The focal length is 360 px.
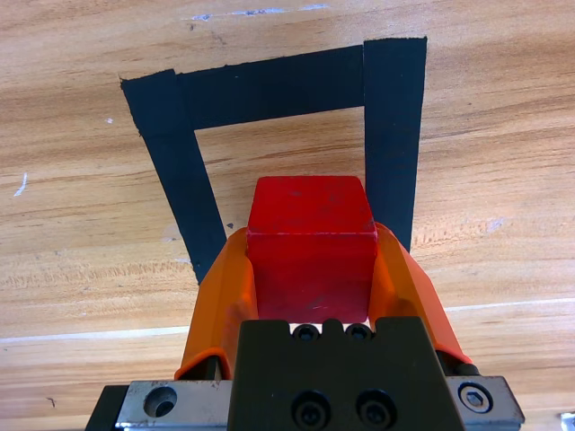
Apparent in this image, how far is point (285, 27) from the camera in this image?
0.360ft

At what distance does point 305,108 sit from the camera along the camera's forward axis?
125 mm

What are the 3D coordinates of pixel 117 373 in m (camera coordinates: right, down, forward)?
(-0.109, 0.100, 0.225)

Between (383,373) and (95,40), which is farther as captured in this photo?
(95,40)

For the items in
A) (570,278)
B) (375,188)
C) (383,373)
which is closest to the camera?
(383,373)

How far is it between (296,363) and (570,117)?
129 mm

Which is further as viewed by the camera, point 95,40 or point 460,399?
point 95,40

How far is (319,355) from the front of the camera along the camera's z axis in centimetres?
7.2

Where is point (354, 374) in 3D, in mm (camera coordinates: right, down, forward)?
(13, 30, 68)

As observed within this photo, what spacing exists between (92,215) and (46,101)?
1.95 inches

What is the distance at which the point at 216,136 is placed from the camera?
13.1 cm

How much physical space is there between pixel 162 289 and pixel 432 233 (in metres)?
0.13

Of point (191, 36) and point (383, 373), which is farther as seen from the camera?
point (191, 36)

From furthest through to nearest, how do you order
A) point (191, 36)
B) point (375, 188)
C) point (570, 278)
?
1. point (570, 278)
2. point (375, 188)
3. point (191, 36)

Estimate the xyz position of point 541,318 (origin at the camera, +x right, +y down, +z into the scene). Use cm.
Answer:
(13.5, 5.3, 18.5)

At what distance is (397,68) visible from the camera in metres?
0.12

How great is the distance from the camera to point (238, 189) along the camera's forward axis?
0.472ft

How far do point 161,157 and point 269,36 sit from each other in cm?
6.1

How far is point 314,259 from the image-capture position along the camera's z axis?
0.11 metres

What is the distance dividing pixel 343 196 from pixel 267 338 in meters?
0.06

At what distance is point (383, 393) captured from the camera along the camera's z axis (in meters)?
0.06

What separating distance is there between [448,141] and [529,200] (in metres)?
0.05

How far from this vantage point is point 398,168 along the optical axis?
137 millimetres
